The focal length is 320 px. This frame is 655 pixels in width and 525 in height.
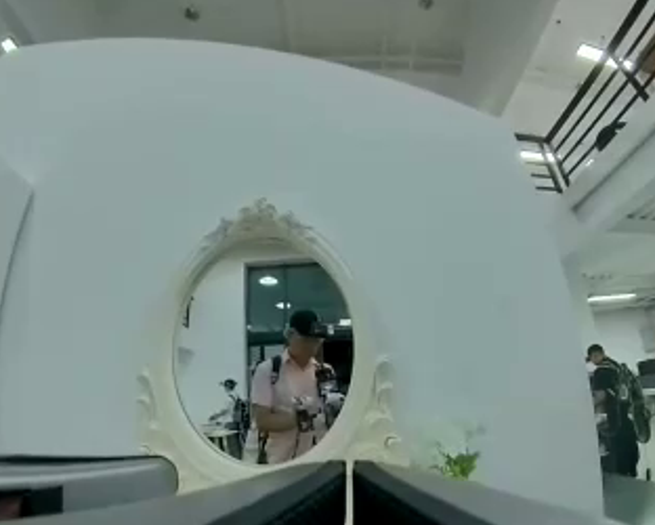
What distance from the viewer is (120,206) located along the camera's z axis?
940mm

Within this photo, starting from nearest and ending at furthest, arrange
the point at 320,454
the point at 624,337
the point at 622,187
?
the point at 320,454 → the point at 622,187 → the point at 624,337

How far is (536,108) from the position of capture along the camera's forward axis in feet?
13.918

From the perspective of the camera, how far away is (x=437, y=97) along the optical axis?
115.7 cm

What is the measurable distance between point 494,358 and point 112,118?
1598mm

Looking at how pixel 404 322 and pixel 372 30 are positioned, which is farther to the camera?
pixel 372 30

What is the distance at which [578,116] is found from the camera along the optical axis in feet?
9.565

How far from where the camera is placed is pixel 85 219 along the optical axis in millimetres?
931

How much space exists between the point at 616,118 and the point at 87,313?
163.93 inches

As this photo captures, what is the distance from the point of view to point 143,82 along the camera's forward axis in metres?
1.213

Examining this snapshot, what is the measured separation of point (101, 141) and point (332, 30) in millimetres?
4288

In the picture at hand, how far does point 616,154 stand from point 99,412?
3686 mm

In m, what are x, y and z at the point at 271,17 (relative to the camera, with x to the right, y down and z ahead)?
(-0.802, -3.428, 3.922)

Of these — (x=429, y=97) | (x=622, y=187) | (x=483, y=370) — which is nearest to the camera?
(x=483, y=370)

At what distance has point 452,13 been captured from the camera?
3696mm

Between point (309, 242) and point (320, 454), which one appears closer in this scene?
point (320, 454)

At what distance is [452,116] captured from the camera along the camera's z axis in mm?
1108

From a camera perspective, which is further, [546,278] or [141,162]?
[141,162]

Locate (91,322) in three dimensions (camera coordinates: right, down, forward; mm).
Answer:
(-674, 153, 781)

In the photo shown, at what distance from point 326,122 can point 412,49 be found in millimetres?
4413

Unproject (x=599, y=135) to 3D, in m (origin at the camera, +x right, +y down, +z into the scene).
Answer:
(2.783, -1.415, 2.585)

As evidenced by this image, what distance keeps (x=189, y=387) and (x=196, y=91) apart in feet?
3.574

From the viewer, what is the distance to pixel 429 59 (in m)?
4.408
